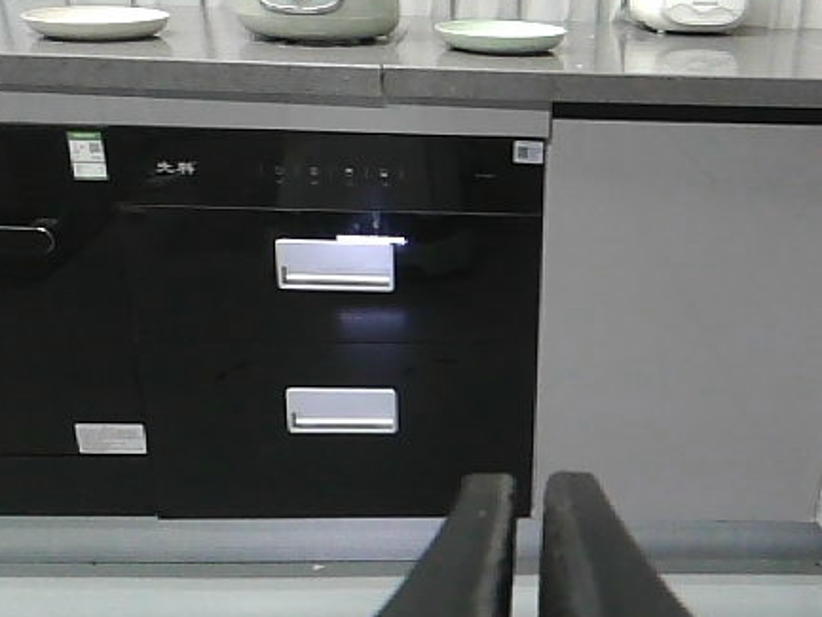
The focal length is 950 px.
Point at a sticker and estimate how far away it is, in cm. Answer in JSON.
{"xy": [97, 437], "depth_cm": 143.7}
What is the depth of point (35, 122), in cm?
124.4
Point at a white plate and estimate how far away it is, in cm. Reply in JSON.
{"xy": [67, 23], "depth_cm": 128.6}
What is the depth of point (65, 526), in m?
1.502
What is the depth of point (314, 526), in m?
1.527
